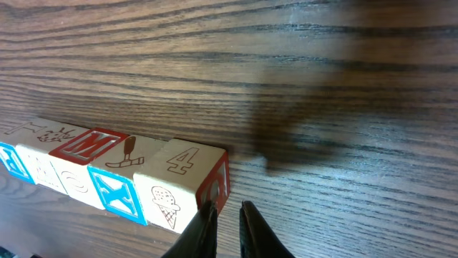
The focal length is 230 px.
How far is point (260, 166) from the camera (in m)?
0.10
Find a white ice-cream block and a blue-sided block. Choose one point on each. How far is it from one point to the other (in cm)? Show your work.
White ice-cream block: at (182, 179), depth ~ 9.1 cm
Blue-sided block: at (115, 188), depth ~ 10.6 cm
Difference across the image ~ 3.5 cm
Depth difference = 10.6 - 9.1 = 1.5 cm
Distance = sqrt(difference across the image**2 + depth difference**2) = sqrt(3.5**2 + 1.5**2) = 3.8 cm
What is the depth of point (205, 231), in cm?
6.9
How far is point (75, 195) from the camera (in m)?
0.13
